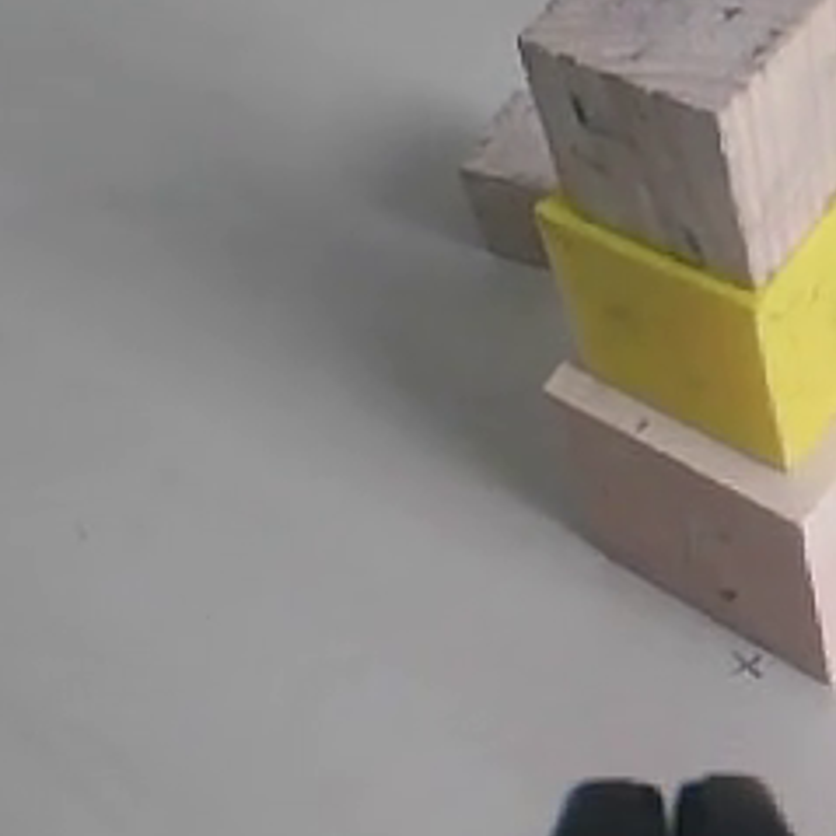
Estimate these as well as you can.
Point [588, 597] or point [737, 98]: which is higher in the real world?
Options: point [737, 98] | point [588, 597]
point [737, 98]

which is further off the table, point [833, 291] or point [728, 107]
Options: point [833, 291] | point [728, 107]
point [728, 107]

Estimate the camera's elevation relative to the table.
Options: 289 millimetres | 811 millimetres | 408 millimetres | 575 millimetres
408 millimetres

